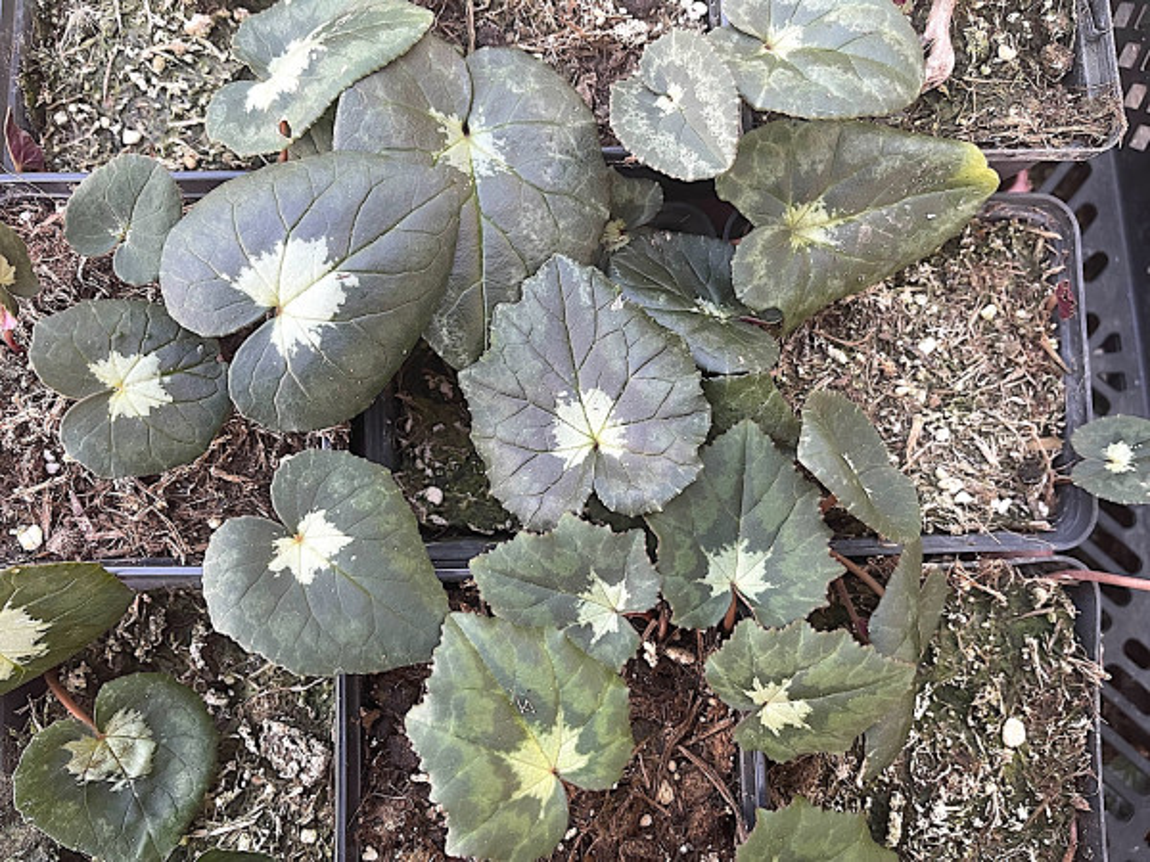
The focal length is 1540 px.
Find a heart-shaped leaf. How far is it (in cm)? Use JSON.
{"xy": [497, 163], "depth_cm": 34.7}
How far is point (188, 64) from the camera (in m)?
0.39
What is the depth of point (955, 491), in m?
0.39
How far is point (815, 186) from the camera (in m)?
0.36
